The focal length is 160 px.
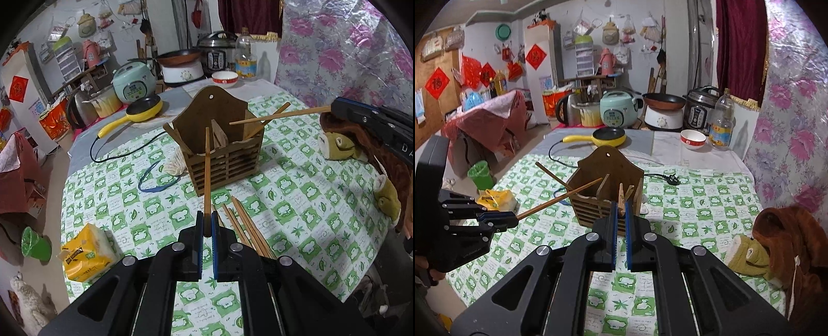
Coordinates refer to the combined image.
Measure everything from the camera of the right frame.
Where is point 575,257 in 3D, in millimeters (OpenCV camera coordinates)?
(-21, 42, 62)

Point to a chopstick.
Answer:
(621, 198)

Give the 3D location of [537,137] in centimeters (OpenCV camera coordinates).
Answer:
(-122.5, -41.6, 206.4)

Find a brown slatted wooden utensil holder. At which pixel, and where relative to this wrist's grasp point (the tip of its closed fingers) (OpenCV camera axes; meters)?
(595, 204), offset (-0.051, 0.039, 0.168)

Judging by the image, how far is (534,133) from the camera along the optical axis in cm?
217.9

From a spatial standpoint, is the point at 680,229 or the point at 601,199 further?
the point at 680,229

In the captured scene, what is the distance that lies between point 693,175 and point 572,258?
51.8 cm

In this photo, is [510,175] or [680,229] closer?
[680,229]

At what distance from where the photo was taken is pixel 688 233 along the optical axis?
33.2 centimetres

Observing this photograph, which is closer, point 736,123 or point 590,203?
point 590,203

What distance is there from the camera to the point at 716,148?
658 mm

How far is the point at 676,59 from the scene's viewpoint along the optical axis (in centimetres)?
166.9

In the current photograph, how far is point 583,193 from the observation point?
352 millimetres

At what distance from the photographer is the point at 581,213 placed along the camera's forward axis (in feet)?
1.102

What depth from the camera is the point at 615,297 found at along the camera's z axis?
0.225 meters

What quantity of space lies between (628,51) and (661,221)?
2276 millimetres

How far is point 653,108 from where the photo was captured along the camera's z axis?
80.8cm

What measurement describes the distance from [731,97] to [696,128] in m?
0.326

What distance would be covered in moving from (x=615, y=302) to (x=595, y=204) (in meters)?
0.204
